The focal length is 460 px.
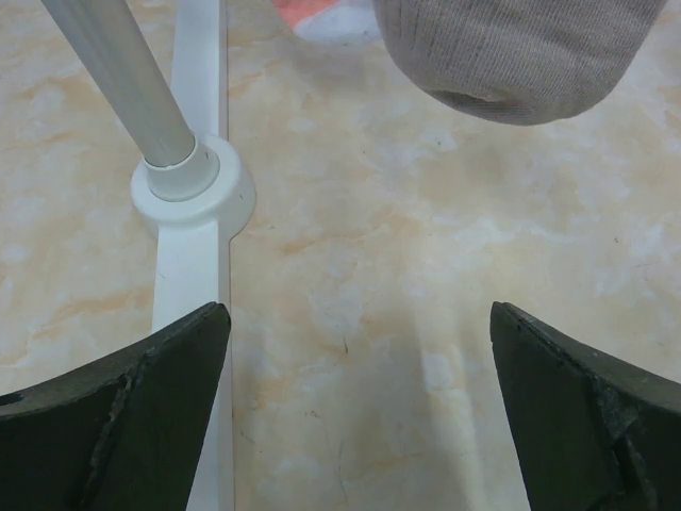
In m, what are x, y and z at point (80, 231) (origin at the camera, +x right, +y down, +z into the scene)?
(-0.143, -0.013, 0.257)

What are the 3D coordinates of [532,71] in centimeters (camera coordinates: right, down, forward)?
(5.2, -5.0, 12.3)

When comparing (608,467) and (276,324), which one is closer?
(608,467)

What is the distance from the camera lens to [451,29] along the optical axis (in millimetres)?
123

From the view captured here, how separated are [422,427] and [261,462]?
67 millimetres

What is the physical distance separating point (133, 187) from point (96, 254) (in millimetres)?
48

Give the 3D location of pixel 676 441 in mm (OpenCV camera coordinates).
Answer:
(46, 25, 60)

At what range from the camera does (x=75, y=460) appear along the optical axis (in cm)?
7.2

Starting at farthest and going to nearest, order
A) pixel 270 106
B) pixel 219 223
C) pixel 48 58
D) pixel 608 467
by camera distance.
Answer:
1. pixel 48 58
2. pixel 270 106
3. pixel 219 223
4. pixel 608 467

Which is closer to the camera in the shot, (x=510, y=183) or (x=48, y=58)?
(x=510, y=183)

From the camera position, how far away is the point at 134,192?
0.744 feet

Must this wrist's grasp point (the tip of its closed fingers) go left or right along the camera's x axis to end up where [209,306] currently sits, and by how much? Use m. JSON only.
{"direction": "left", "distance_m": 0.046}

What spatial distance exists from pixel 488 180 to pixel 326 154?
0.298ft

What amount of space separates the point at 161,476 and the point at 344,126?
0.703 feet

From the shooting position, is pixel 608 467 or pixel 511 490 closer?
pixel 608 467

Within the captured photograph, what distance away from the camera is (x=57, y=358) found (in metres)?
0.221

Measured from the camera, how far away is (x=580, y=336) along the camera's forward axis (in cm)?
19.3

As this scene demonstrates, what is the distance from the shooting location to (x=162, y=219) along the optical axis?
22.0 cm

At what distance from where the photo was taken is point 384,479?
177 millimetres

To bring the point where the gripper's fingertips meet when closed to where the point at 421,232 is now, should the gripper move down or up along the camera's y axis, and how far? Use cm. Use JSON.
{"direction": "up", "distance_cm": 3.1}

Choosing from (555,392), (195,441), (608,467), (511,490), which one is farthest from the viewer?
(511,490)

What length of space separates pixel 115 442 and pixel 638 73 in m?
0.314

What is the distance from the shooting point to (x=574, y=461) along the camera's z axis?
9.0 cm

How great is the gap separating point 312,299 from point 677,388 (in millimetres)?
158

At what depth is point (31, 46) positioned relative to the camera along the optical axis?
35.3cm

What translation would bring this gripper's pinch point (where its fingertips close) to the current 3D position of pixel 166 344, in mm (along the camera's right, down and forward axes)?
(-46, 1, -41)

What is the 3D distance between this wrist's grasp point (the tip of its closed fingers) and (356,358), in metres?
0.059
